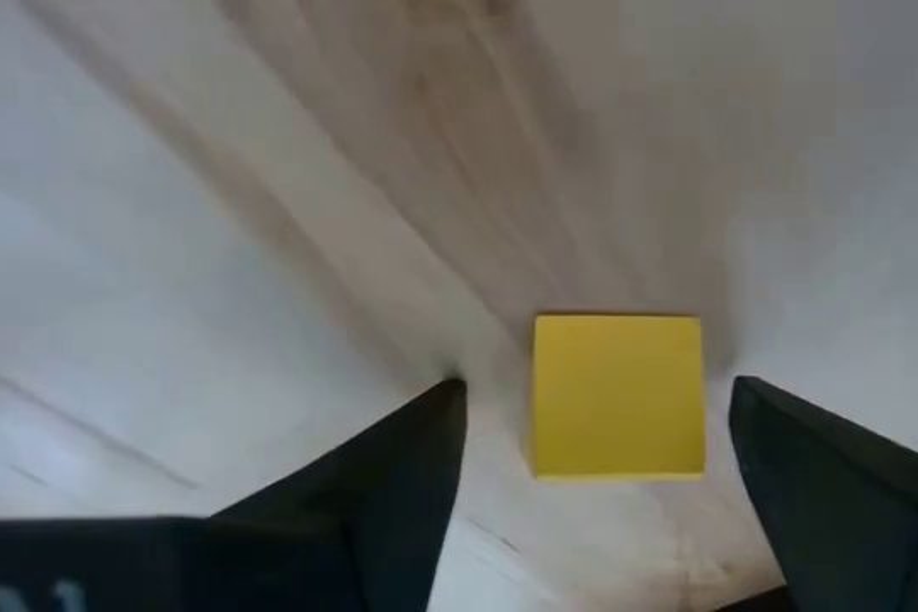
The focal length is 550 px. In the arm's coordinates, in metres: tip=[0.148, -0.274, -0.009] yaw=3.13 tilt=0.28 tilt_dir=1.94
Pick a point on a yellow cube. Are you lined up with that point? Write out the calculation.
Yellow cube: pixel (617, 395)
Where the gripper would land: (594, 403)
Offset right in the image ~ 0.002 m
Offset up in the image ~ 0.009 m
Image right, in the arm's axes = (cos(yaw), sin(yaw)) = (cos(3.13), sin(3.13)) = (-1.000, 0.012)
Image up, in the arm's axes = (-sin(yaw), cos(yaw)) = (-0.012, -1.000)
Move = offset right * image right + offset up * image up = 0.002 * (-1.000, 0.012) + 0.009 * (-0.012, -1.000) = (-0.002, -0.009) m
Goal = tip + move = (0.148, -0.274) + (-0.002, -0.009) = (0.146, -0.283) m
Distance to move = sqrt((-0.002)**2 + (-0.009)**2) = 0.009 m
Lined up (within 0.02 m)? 0.009 < 0.02, so yes
